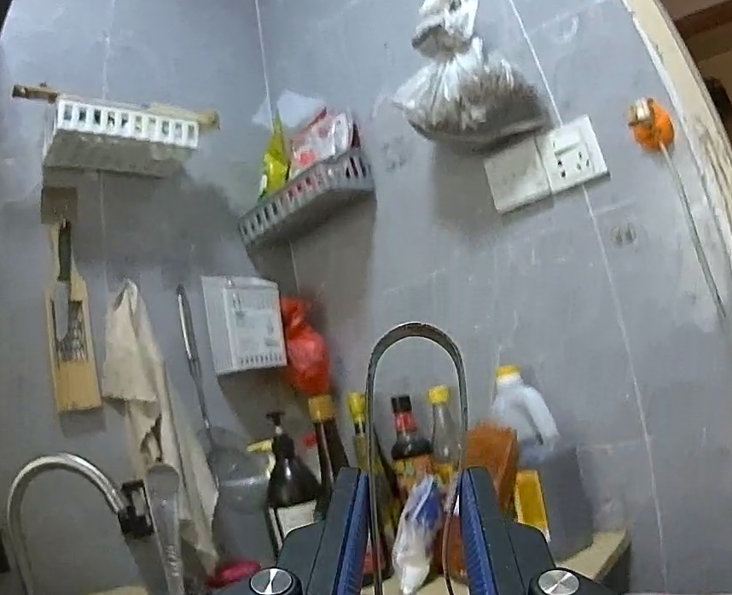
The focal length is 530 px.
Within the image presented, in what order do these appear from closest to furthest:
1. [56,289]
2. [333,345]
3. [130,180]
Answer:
1. [56,289]
2. [130,180]
3. [333,345]

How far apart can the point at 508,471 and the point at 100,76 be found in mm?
953

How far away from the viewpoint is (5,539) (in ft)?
1.635

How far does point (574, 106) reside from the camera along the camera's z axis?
650 millimetres

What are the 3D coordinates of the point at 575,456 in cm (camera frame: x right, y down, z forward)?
(25.9, 19.4, 59.2)

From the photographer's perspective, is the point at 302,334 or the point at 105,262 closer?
the point at 105,262

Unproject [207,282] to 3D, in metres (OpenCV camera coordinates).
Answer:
(-0.270, -0.029, 0.868)

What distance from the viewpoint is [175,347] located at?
81.0 centimetres

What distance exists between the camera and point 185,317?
0.841 meters

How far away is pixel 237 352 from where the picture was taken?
0.815 meters

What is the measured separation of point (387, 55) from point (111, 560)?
3.085 ft

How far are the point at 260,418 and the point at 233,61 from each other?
780 millimetres

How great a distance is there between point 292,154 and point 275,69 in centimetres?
32.1

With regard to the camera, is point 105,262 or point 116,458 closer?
point 116,458

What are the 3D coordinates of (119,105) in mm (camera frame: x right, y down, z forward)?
(-384, -303, 713)

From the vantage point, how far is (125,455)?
69.3cm

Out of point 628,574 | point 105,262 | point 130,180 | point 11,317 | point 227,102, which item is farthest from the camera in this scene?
point 227,102

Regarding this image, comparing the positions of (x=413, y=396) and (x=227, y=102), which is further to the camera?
(x=227, y=102)

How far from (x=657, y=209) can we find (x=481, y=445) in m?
0.377

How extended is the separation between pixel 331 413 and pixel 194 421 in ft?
0.800

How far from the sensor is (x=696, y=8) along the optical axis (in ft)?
4.853

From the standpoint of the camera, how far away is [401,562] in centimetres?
59.3

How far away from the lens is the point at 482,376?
74.7 centimetres
